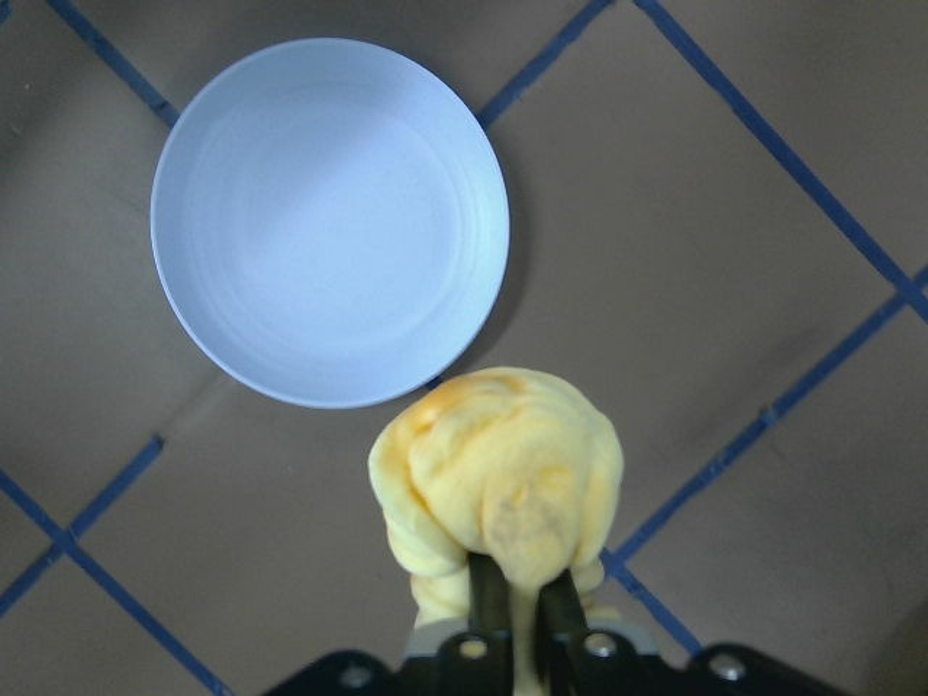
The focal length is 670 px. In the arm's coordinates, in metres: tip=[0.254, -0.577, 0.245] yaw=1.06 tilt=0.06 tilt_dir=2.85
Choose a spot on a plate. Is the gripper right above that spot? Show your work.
Plate: at (329, 210)
Spot straight below the gripper: (493, 421)
Error right in the image ≈ -0.094 m
Error up in the image ≈ 0.129 m
Image right, in the arm's axes = (cos(yaw), sin(yaw)) = (cos(1.06), sin(1.06)) = (0.489, 0.872)
Image up, in the arm's axes = (-sin(yaw), cos(yaw)) = (-0.872, 0.489)
Move = error right × image right + error up × image up = -0.094 × (0.489, 0.872) + 0.129 × (-0.872, 0.489) = (-0.158, -0.019) m
Goal = tip + move = (0.254, -0.577) + (-0.158, -0.019) = (0.096, -0.596) m
Distance to move = √((-0.158)² + (-0.019)²) = 0.159 m
Lined up (within 0.02 m)? 0.159 ≥ 0.02, so no
